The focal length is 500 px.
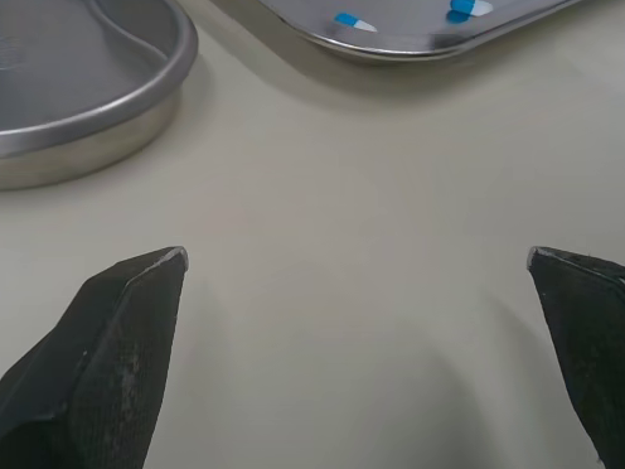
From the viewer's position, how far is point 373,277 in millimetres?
139

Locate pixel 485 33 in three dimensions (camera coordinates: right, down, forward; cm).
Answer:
(6.5, -7.5, 18.2)

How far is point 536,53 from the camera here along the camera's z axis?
22.1 cm

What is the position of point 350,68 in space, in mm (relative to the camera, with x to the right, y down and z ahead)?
(15, -66, 196)

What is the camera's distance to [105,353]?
2.57 inches

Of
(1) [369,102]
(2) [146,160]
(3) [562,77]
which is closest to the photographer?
(2) [146,160]

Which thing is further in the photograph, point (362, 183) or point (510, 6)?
point (510, 6)

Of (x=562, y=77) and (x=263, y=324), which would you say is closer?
(x=263, y=324)

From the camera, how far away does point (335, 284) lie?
0.447ft

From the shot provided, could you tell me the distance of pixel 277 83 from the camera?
0.19 meters

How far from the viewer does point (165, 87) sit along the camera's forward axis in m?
0.14

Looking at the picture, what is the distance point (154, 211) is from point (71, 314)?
77mm

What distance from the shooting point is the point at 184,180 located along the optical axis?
0.15 m

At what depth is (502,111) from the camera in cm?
19.1

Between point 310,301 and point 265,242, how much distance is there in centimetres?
2.2

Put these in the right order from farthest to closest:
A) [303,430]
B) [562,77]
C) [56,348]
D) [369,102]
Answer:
[562,77] → [369,102] → [303,430] → [56,348]

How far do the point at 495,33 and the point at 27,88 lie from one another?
17.1cm

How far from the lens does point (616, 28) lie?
0.25 metres

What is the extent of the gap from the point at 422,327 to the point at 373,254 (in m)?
0.03

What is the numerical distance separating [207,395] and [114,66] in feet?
0.42

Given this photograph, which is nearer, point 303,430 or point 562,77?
point 303,430

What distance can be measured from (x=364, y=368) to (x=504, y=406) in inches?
1.38

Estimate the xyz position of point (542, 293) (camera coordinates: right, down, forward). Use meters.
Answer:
(0.046, 0.012, 0.099)
